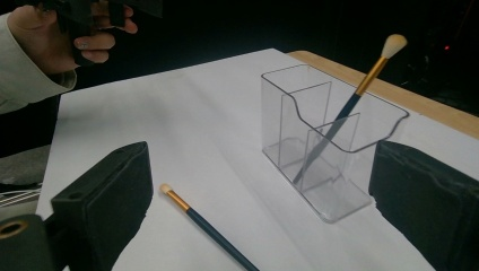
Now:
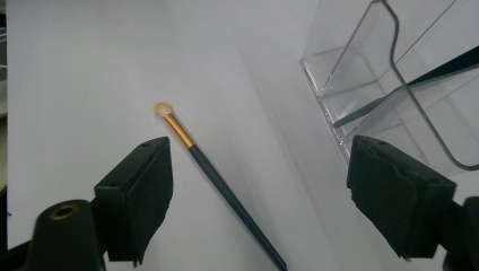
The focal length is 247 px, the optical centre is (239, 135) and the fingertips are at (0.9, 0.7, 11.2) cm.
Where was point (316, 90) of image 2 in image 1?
[277, 165]
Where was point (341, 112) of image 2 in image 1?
[295, 173]
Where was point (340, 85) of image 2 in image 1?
[290, 158]
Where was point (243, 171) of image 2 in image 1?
[230, 222]
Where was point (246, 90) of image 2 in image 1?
[227, 171]
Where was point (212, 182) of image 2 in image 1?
[206, 232]
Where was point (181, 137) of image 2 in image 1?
[179, 203]
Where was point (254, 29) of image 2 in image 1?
[228, 137]
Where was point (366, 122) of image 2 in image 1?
[310, 172]
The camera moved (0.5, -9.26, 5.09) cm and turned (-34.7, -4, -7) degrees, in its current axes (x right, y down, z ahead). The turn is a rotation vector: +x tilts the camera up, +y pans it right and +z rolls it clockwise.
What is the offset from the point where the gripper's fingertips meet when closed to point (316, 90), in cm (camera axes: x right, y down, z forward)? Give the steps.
Same point in image 1: (277, 165)
Lens distortion: small
With the camera's turn undone = (277, 165) rotated by (34.7, 4, 7) degrees = (307, 11)
Parallax in y = 11 - 90 = -79 px
Pixels from centre = 11 - 135 = -124 px
Depth = (focal length · move down - pixels from centre · move ahead) / parallax = (247 · (-9.26) - (-124) · 5.09) / (-79) = (-2287.22 - (-631.16)) / (-79) = -1656.06 / (-79) = 21.0 cm
Right of the camera ≈ 6.7 cm
Down from the camera ≈ -3.8 cm
From the fingertips = (right, down, depth) - fingertips = (6.7, -3.8, 21.0) - (0.9, 0.7, 11.2) = (5.8, -4.5, 9.8) cm
Would the fingertips close on that exact spot? no
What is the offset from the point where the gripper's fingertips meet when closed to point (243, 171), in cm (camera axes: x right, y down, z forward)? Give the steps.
Same point in image 1: (230, 222)
Lens distortion: small
With the camera's turn undone = (230, 222) rotated by (34.7, 4, 7) degrees = (247, 67)
Parallax in y = 67 - 171 = -104 px
Pixels from centre = 67 - 135 = -68 px
Depth = (focal length · move down - pixels from centre · move ahead) / parallax = (247 · (-9.26) - (-68) · 5.09) / (-104) = (-2287.22 - (-346.12)) / (-104) = -1941.1 / (-104) = 18.7 cm
Right of the camera = (x - centre x) · depth / focal length = (243 - 239) · 18.7 / 247 = 0.3 cm
Down from the camera = (y - centre y) · depth / focal length = (171 - 135) · 18.7 / 247 = 2.7 cm
From the fingertips = (right, down, depth) - fingertips = (0.3, 2.7, 18.7) - (0.9, 0.7, 11.2) = (-0.6, 2.0, 7.5) cm
Would the fingertips close on that exact spot? no
